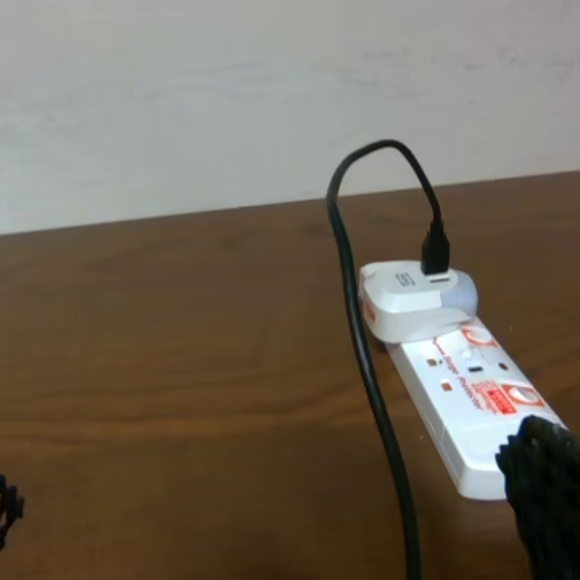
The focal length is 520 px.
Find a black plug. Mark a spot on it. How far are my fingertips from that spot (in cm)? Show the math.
Where the fingertips would meet: at (231, 480), depth ≈ 9.5 cm
Black plug: at (435, 242), depth ≈ 33.2 cm
Forward = object depth - fingertip depth = 33.2 - 9.5 = 23.7 cm
Right of the fingertips ≈ 13.0 cm
Down from the fingertips ≈ -6.4 cm
Distance = √(forward² + right² + down²) = √(23.7² + 13.0² + (-6.4)²) = 27.8 cm
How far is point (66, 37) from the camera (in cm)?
51.8
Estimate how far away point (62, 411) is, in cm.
35.4
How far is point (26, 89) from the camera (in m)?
0.542
